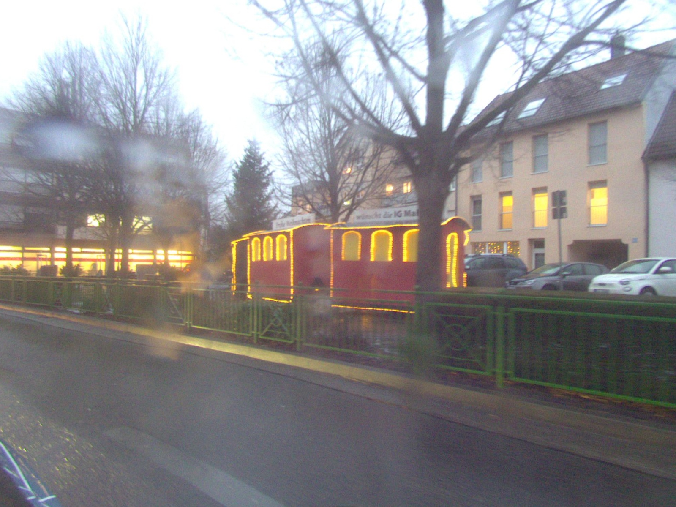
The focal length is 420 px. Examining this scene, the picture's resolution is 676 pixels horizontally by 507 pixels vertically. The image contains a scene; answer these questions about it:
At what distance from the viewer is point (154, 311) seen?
9434mm

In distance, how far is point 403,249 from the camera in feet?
30.5

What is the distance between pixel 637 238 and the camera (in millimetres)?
19342

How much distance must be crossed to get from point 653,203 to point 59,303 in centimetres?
2406

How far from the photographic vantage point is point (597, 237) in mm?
20612

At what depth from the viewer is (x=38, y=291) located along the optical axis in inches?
522

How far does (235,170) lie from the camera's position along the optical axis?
21254 millimetres

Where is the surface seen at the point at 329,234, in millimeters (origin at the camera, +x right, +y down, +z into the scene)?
(-227, -524, 11781)

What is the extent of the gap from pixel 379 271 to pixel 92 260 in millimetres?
36233

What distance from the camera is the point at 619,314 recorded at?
370 cm

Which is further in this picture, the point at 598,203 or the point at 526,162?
the point at 526,162

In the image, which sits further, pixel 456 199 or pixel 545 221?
pixel 456 199

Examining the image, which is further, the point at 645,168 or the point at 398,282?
the point at 645,168

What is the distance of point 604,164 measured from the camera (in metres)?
20.4

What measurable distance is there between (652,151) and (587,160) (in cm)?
275

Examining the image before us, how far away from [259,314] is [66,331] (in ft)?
16.6

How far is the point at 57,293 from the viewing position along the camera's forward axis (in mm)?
12614

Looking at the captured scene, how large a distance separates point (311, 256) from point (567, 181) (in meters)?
16.8

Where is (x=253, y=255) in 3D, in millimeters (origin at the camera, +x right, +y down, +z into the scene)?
(-2602, 74, 13141)

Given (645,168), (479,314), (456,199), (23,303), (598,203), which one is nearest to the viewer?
(479,314)

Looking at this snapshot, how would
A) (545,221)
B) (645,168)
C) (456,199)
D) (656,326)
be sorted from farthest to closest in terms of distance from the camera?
(456,199) → (545,221) → (645,168) → (656,326)

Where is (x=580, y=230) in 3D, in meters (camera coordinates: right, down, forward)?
(12.35, -1.13, 21.22)

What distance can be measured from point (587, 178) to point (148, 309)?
68.8 feet
